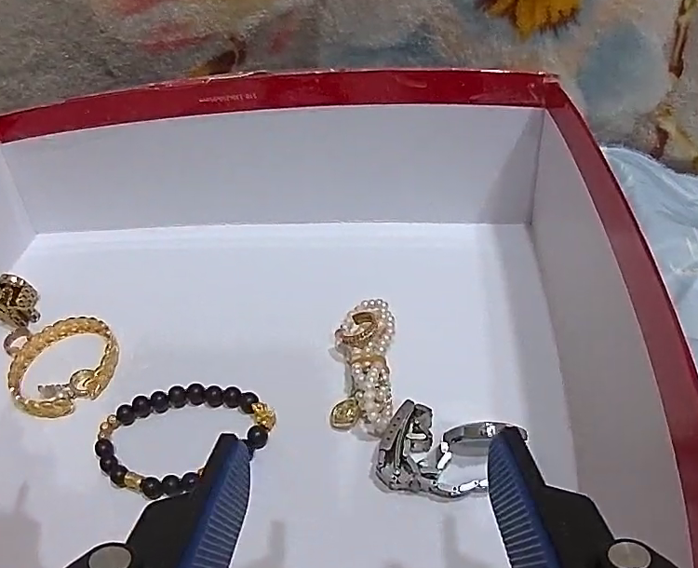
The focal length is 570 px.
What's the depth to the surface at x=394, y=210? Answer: approx. 31.5 cm
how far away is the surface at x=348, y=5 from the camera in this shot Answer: approx. 30.1 cm
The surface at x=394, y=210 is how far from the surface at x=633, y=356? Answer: approx. 18.6 cm
